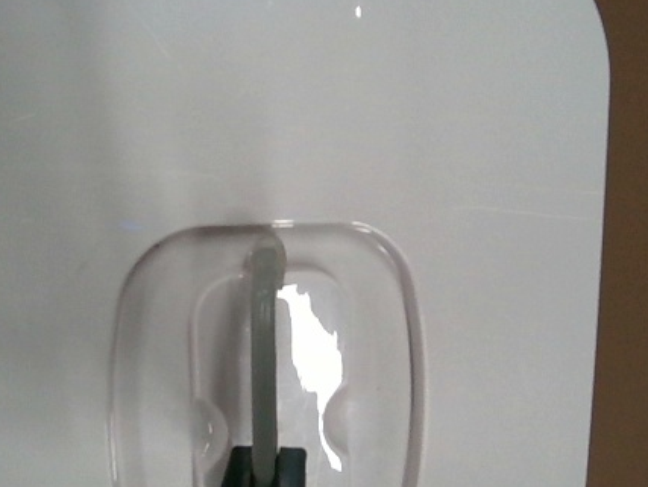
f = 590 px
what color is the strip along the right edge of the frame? It's brown.
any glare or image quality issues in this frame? Bright glare patch, slightly soft and grainy
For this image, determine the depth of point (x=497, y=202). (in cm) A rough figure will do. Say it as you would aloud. twenty-one centimetres
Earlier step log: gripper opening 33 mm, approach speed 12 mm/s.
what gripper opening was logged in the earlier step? 33 mm
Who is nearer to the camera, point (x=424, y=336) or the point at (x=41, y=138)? the point at (x=41, y=138)
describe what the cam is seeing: A clear plastic rounded-rectangle piece on a white surface, with a grey-green bar with a black base extending over it from the bottom edge.
